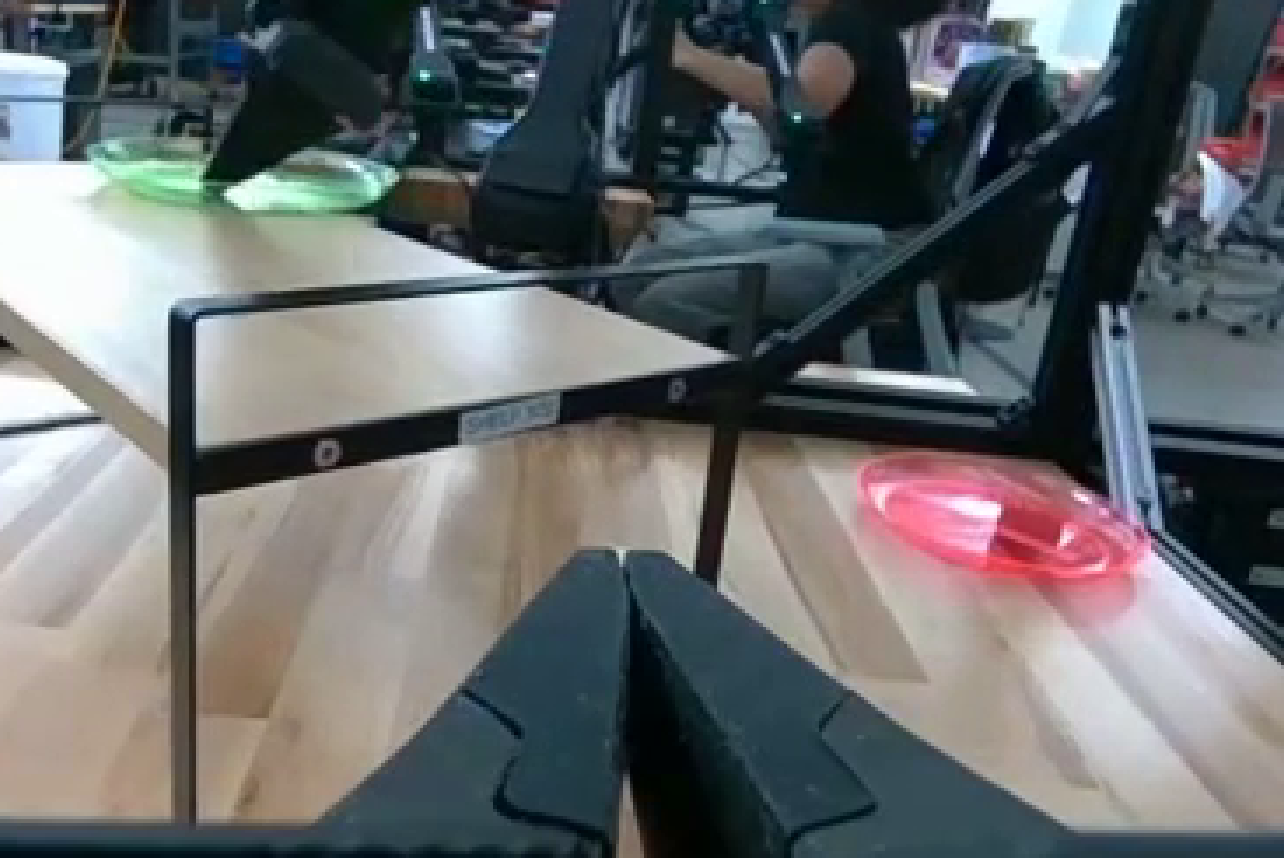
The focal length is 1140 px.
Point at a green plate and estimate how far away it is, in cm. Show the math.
Location: (323, 183)
Endpoints: (98, 166), (387, 190)
Size in the image = √((387 - 98)² + (190 - 166)²) = 290 px
Physical size ≈ 14.4 cm
Depth = focal length × physical size / size in the image = 1140 × 14.4 / 290 = 56.6 cm
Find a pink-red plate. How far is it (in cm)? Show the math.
Location: (998, 516)
Endpoints: (865, 501), (1147, 534)
Size in the image = √((1147 - 865)² + (534 - 501)²) = 284 px
Physical size ≈ 16.5 cm
Depth = focal length × physical size / size in the image = 1140 × 16.5 / 284 = 66.2 cm
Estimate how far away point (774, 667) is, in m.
0.077
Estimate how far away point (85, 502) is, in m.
0.564
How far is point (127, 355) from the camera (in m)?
0.317
